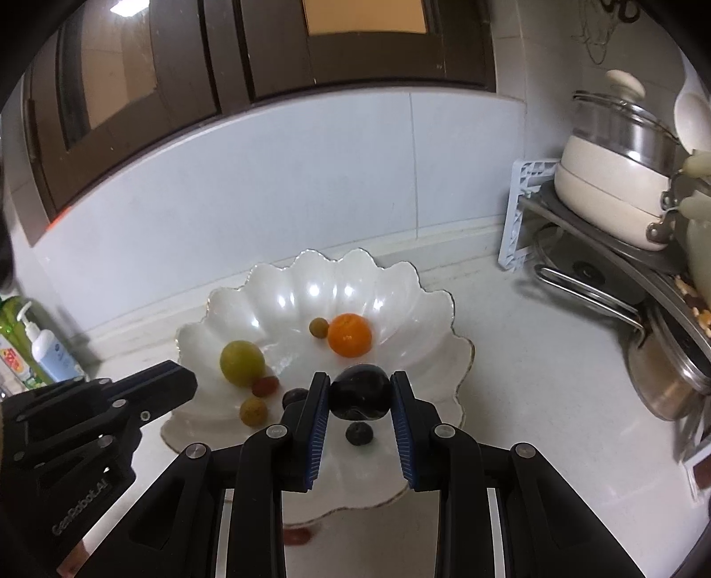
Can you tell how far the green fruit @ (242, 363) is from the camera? 24.4 centimetres
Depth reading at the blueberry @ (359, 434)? 20.6 centimetres
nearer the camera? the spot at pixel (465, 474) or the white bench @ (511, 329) The spot at pixel (465, 474)
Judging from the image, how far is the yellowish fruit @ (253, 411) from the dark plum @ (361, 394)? 15.8 centimetres
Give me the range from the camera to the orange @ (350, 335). 26.3 centimetres
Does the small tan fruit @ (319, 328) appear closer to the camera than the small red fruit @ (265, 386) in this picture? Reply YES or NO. NO
